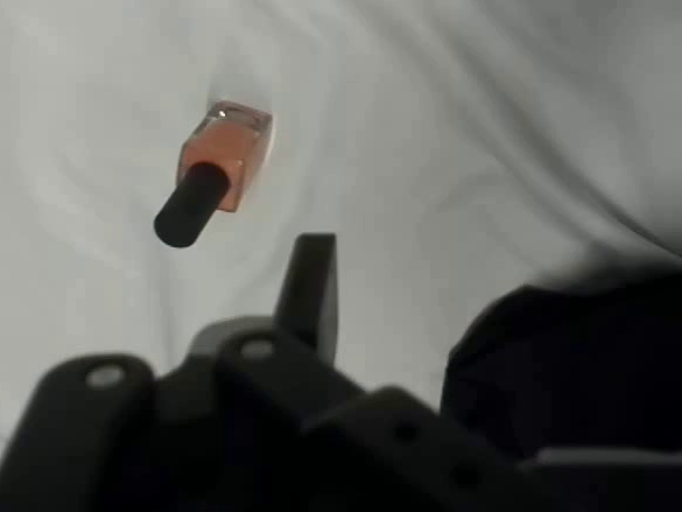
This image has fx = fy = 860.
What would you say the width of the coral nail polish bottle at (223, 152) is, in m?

0.028 metres

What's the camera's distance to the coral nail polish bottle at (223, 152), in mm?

337 millimetres

